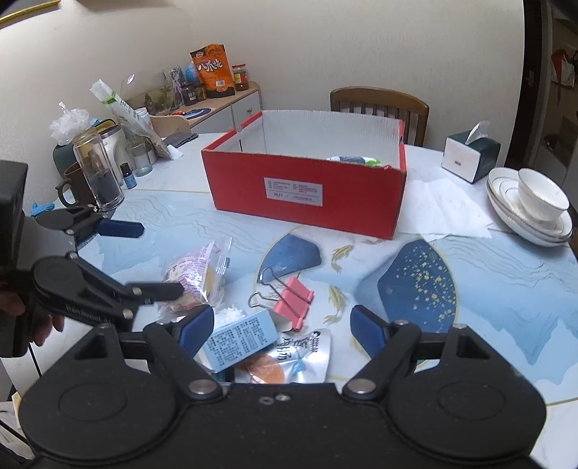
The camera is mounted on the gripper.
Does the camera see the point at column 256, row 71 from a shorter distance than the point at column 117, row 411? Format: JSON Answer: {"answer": false}
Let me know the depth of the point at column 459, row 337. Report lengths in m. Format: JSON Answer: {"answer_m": 0.074}
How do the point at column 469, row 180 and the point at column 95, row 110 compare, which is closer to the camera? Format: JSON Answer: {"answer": "point at column 469, row 180"}
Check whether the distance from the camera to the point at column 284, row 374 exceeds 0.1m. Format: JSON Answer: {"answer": true}
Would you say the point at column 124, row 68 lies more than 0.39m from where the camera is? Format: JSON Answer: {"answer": true}
